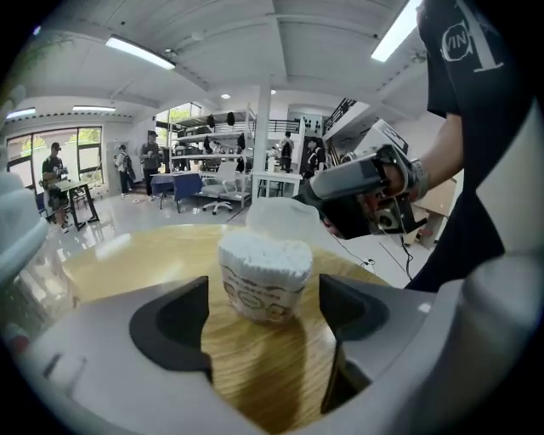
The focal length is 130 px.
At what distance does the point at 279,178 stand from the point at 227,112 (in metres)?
1.842

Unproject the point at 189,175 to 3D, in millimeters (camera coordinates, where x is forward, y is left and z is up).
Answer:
(2027, 1422, 709)

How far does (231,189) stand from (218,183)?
34.4cm

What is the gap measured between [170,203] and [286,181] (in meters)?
2.615

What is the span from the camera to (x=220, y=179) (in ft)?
7.324

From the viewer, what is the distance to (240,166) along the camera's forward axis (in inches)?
89.56

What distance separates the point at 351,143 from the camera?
15.792ft

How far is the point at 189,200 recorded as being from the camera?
2.700 meters

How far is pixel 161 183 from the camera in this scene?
1920 millimetres

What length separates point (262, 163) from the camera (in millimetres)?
2677

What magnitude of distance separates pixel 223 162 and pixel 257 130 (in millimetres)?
1028

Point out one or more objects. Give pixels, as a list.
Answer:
- lid (285, 217)

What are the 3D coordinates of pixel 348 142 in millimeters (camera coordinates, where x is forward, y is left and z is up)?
(5131, -3865, 3534)

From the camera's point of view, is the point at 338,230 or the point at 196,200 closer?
the point at 338,230

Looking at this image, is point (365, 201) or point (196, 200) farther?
point (196, 200)

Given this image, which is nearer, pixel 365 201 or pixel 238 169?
pixel 365 201

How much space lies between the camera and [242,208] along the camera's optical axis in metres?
2.513

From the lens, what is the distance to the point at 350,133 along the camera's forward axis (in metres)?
4.310
